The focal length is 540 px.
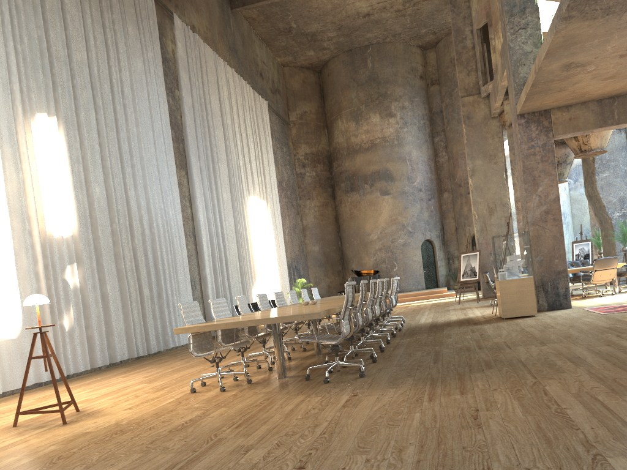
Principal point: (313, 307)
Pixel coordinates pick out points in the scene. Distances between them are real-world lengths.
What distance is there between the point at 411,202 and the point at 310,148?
5593mm

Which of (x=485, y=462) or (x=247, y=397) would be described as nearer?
(x=485, y=462)

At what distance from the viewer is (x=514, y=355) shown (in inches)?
232

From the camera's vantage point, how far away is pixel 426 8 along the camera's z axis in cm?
2152

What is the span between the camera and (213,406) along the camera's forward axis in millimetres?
5109

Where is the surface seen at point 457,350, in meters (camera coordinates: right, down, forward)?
(1.81, 0.54, 6.79)

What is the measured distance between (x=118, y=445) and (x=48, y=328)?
521 cm

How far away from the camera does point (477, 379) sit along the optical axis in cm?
486

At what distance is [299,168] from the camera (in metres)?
25.6

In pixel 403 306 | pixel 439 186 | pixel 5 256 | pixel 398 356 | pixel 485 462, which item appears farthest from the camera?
pixel 439 186

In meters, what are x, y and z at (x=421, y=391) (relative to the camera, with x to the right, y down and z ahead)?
(0.93, 0.72, 4.64)

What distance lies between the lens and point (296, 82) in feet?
83.8

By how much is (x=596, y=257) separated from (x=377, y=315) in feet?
49.5

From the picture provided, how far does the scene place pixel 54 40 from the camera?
30.9 ft

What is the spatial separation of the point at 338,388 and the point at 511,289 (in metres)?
5.76

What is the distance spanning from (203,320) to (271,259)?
1360 cm

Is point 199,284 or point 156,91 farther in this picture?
point 199,284

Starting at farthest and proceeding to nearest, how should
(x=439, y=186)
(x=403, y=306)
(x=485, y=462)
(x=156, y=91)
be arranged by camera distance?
(x=439, y=186), (x=403, y=306), (x=156, y=91), (x=485, y=462)

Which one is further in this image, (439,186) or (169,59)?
(439,186)

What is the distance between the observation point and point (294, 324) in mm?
8475

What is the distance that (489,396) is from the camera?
4.16m

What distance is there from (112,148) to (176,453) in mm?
8842

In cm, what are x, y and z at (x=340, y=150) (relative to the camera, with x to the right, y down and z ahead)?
(126, -744, 2542)
